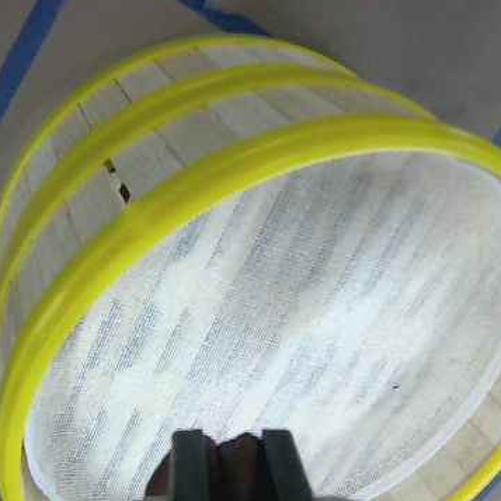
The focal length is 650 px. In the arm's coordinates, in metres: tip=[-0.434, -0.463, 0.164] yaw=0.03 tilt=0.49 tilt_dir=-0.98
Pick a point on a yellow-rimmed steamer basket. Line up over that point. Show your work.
Yellow-rimmed steamer basket: at (247, 239)
Going straight down, the gripper lands at: (148, 285)
Gap right in the picture: about 0.037 m
Gap up in the picture: about 0.013 m
Picture right, in the arm's axes = (cos(yaw), sin(yaw)) = (cos(0.03), sin(0.03)) = (1.000, 0.030)
Picture up, in the arm's axes = (-sin(yaw), cos(yaw)) = (-0.030, 1.000)
Move = gap right * picture right + gap up * picture up = 0.037 * (1.000, 0.030) + 0.013 * (-0.030, 1.000) = (0.037, 0.014) m
New position = tip + move = (-0.434, -0.463) + (0.037, 0.014) = (-0.397, -0.449) m
Distance to move = sqrt(0.037^2 + 0.014^2) = 0.040 m
Lined up already (within 0.02 m)? 0.040 >= 0.02, so no
